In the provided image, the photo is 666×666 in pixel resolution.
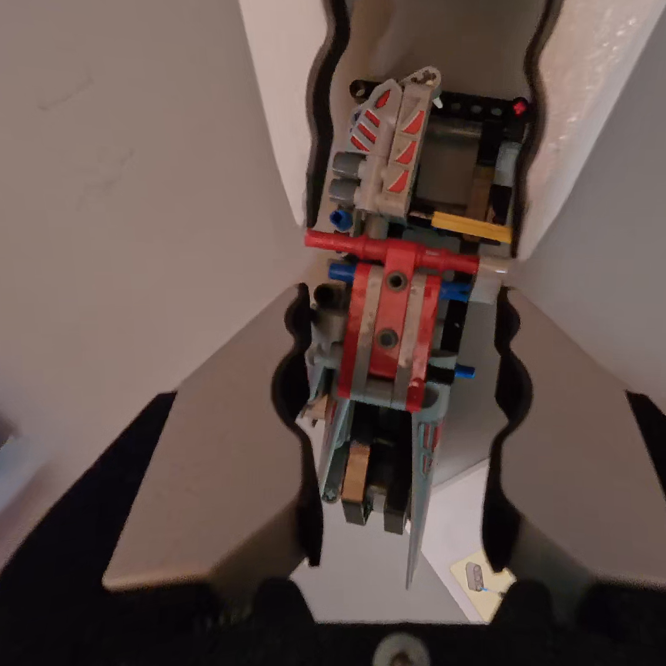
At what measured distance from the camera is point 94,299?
0.830ft

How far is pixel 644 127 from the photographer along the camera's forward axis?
0.184 m

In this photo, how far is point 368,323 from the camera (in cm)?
13.2

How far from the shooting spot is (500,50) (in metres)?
0.193

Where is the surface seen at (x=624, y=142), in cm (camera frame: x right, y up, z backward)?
(12.6, 8.2, -18.6)

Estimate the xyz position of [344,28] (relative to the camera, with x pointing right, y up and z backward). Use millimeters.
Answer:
(4, 70, -111)

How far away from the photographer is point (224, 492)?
0.250 feet

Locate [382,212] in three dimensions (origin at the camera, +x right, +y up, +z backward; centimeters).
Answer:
(1.7, 3.7, -14.6)

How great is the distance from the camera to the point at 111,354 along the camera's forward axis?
25.6 cm

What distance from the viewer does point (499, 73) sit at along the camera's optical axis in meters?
0.194

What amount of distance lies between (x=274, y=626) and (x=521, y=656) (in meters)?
0.027

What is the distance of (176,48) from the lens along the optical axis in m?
0.224

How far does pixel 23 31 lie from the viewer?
238mm

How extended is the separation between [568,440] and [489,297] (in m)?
0.060
